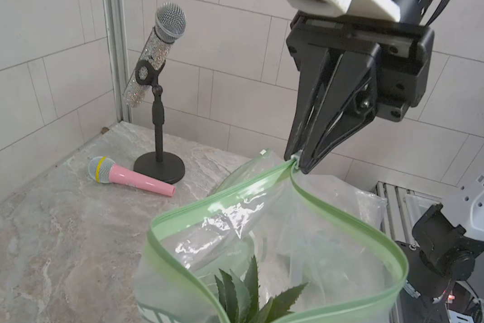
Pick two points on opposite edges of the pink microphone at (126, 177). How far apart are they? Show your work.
True size ≈ 17.4 cm
Edge pixels: (89, 164), (172, 195)
Size in pixels = √((172 - 89)² + (195 - 164)²) = 89 px
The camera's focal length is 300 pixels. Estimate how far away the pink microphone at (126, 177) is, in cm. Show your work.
Depth = focal length × true size / size in pixels = 300 × 17.4 / 89 = 58.7 cm
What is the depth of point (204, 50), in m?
0.73
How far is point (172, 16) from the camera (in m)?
0.49
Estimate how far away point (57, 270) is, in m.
0.47
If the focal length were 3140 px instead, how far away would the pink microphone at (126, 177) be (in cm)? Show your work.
Depth = focal length × true size / size in pixels = 3140 × 17.4 / 89 = 613.9 cm
